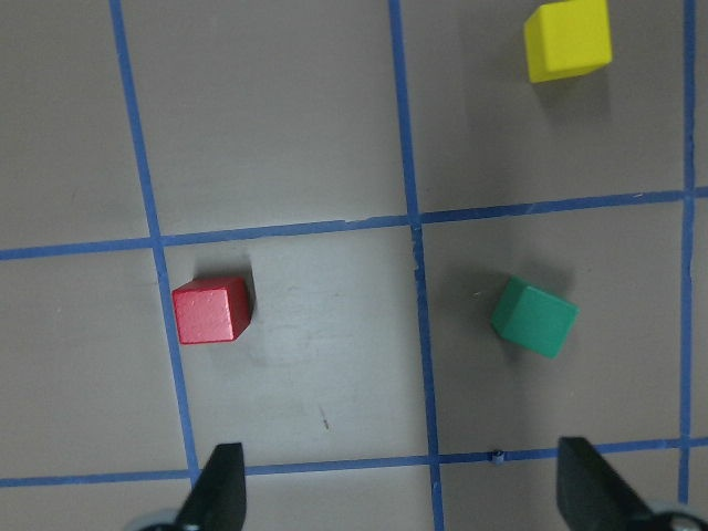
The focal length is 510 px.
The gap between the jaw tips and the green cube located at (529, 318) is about 30.1 cm.
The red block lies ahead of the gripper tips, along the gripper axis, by 27.5 cm.
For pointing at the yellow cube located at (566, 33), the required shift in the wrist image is up.
